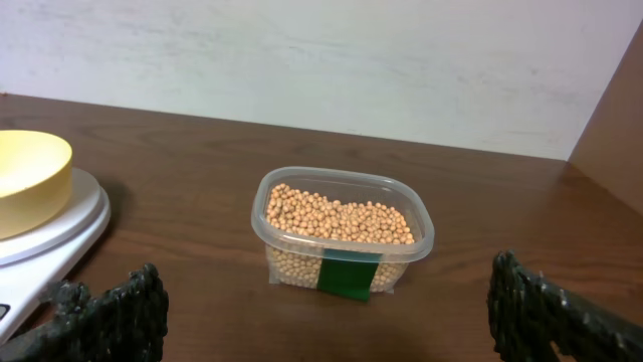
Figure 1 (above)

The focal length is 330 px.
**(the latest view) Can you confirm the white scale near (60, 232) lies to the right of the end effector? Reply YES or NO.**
NO

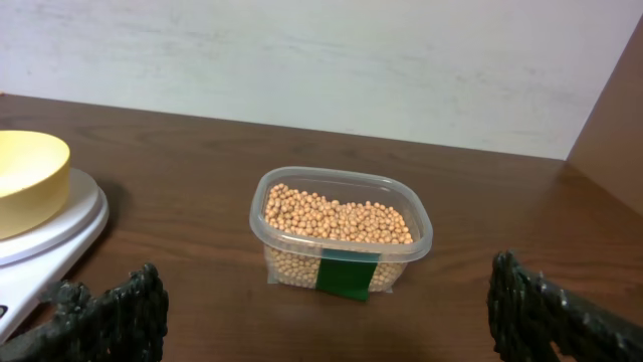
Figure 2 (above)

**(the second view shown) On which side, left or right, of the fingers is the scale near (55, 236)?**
left

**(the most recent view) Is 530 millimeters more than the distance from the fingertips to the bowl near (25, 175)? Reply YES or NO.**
YES

